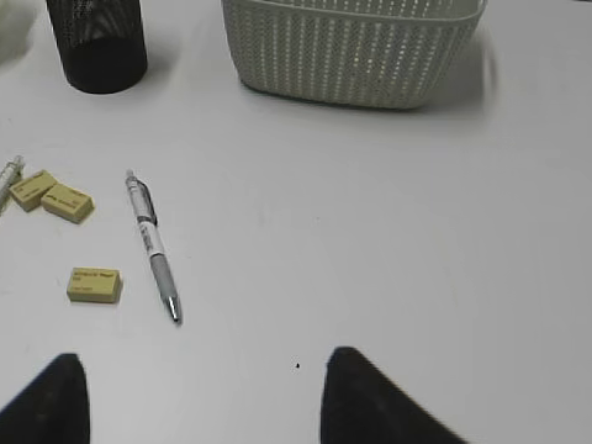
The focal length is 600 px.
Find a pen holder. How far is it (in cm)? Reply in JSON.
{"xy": [100, 37], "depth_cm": 47.9}
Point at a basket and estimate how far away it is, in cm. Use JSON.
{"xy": [381, 54], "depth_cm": 44.6}
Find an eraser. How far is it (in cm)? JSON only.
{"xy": [89, 284], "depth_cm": 38.5}
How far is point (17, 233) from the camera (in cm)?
42.5
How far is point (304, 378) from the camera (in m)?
0.351
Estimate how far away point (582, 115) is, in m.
0.481
